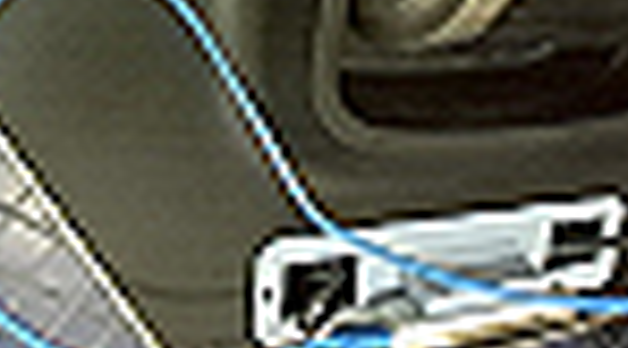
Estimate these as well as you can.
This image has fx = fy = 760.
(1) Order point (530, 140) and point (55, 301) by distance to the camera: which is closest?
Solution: Pretty sure it's point (530, 140).
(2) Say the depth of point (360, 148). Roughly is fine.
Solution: Its depth is about 0.31 meters.
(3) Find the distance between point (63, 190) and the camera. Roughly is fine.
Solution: About 0.29 meters.
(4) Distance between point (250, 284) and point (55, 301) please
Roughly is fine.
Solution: Approximately 0.39 meters.
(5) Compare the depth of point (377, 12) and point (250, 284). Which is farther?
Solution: Point (250, 284) is further.
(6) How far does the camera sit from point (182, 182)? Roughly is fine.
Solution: The camera is 0.31 meters from point (182, 182).
